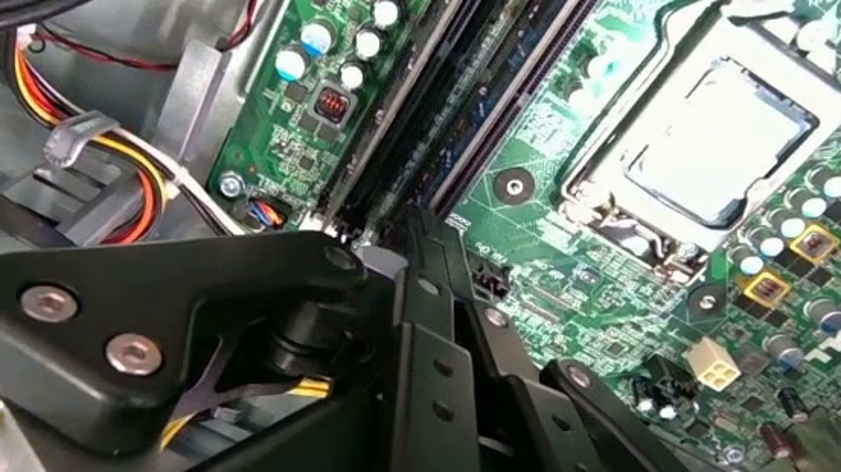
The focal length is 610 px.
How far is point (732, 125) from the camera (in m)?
0.160
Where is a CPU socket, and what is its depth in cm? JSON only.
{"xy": [727, 107], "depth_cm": 15.7}
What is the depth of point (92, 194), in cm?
19.7
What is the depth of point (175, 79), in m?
0.176
